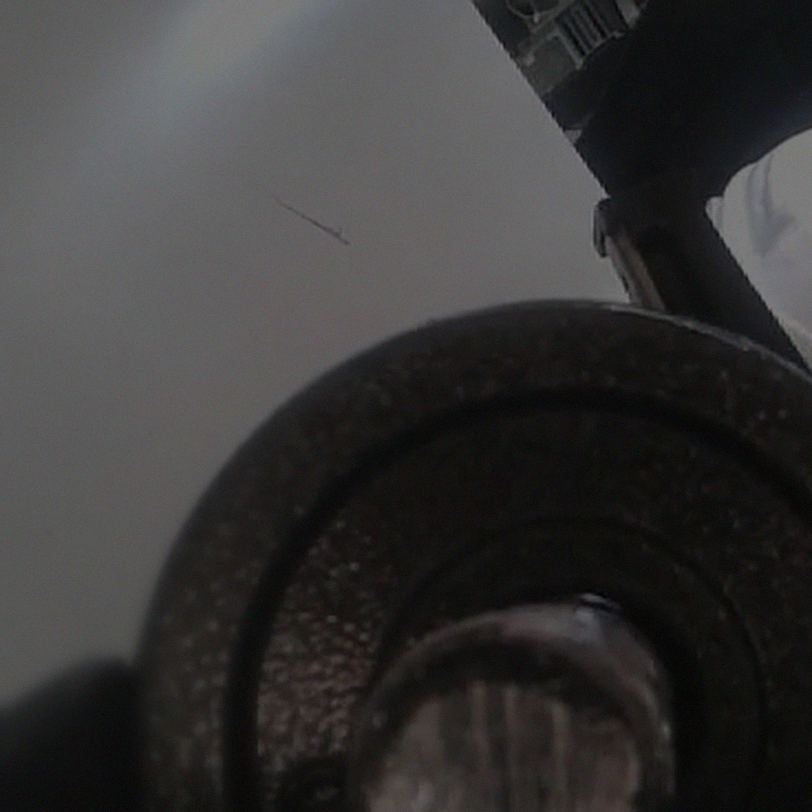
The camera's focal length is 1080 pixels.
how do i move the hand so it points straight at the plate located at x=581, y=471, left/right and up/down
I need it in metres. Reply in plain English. Approximately 0.00 metres to the right and 0.03 metres up.
